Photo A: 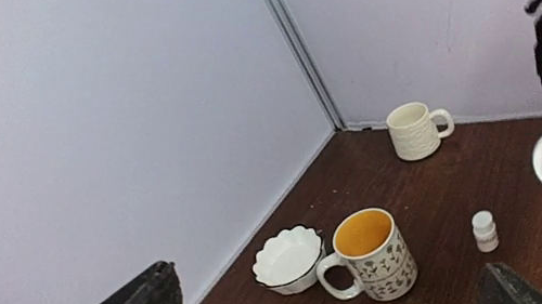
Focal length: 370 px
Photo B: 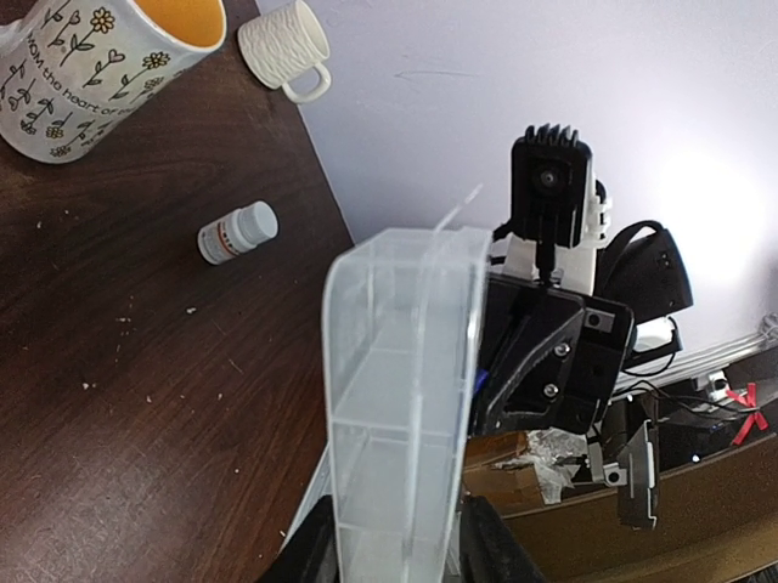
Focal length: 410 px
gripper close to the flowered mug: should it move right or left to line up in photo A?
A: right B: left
A
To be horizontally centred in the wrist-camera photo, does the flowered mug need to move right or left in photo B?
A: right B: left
A
